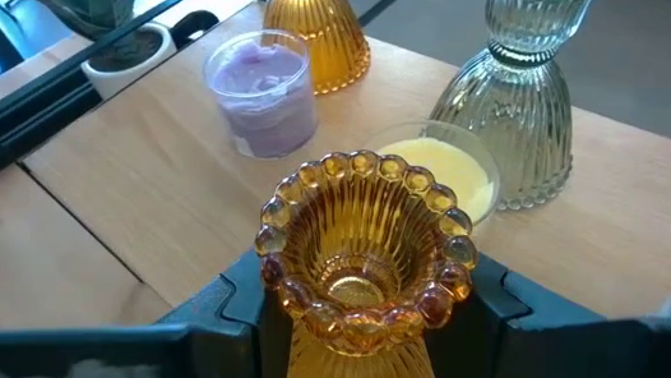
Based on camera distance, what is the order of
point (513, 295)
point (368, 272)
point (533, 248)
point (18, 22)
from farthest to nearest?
point (18, 22), point (533, 248), point (368, 272), point (513, 295)

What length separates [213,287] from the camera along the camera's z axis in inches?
2.71

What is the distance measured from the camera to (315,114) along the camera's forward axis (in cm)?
21.2

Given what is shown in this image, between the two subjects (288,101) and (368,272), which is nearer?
(368,272)

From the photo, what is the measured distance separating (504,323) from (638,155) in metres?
0.170

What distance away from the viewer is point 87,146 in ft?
0.734

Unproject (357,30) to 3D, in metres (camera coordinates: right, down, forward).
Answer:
(0.013, -0.092, 0.235)

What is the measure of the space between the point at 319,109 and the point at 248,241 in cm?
8.7

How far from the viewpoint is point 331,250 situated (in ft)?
0.322

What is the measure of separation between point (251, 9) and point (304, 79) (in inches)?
5.79

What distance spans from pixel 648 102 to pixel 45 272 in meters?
1.917

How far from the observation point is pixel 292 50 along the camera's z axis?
204 mm

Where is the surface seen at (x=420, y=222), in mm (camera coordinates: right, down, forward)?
(17, 7, 86)

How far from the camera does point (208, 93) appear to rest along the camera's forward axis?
0.796 feet

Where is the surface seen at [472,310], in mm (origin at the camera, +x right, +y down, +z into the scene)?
(23, 21, 72)

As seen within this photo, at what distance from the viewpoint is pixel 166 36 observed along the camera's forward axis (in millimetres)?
422

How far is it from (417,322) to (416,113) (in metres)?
0.161

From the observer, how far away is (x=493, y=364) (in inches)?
2.62

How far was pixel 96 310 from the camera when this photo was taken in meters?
0.317

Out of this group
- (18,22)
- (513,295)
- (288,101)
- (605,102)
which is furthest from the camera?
(18,22)

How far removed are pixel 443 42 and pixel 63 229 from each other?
184.7 cm

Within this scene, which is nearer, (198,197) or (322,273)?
(322,273)
